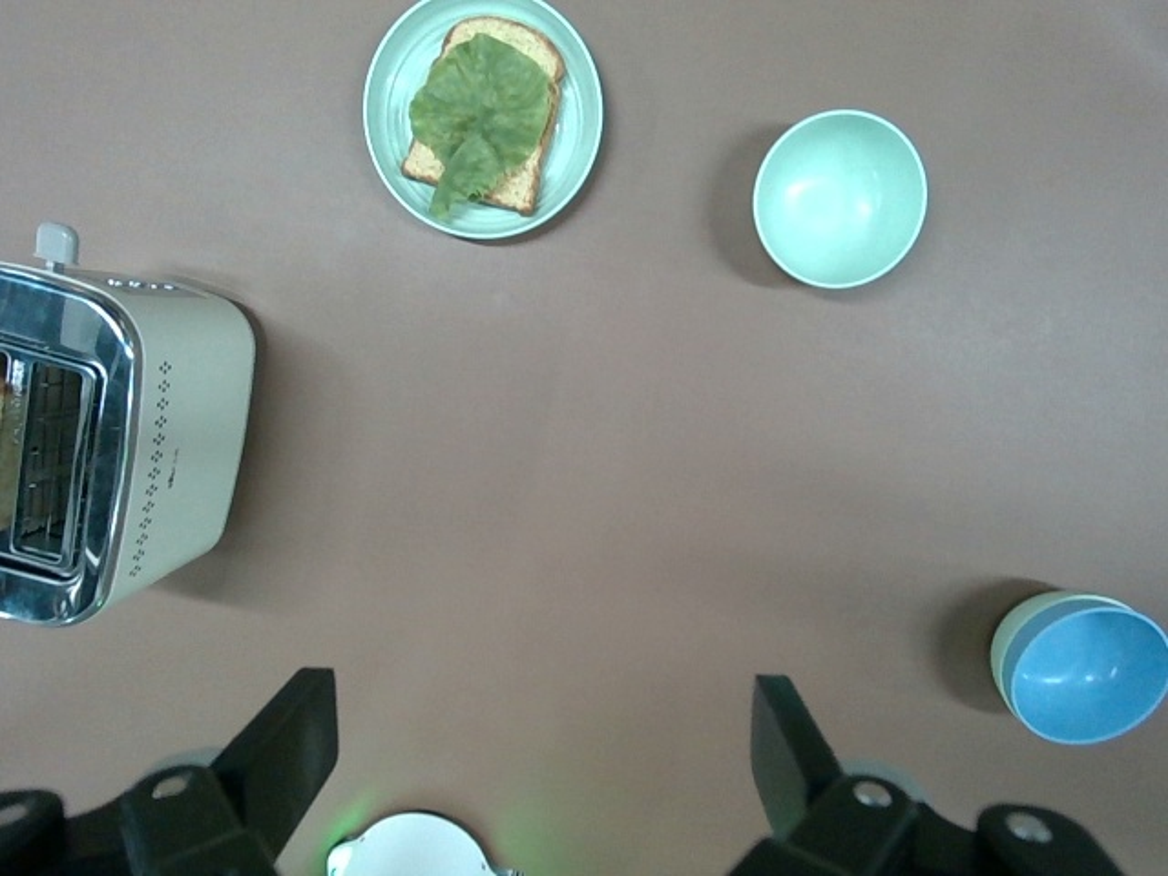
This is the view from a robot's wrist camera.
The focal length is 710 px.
Query: Determine whether the green bowl at (x=842, y=190) is wider than 0.28 m. (yes/no)
Result: no
Query: camera to the green bowl at (x=842, y=190) distance pls
Use m. A rough figure will do.
Result: 0.59 m
